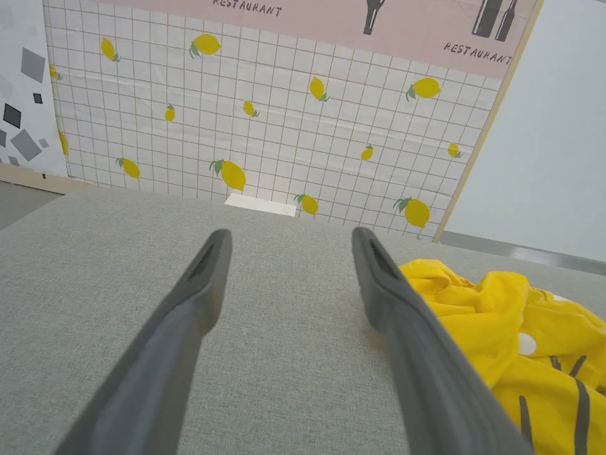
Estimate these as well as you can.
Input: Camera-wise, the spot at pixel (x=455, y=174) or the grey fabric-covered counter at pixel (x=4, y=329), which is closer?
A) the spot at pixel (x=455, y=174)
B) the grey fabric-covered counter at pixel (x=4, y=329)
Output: B
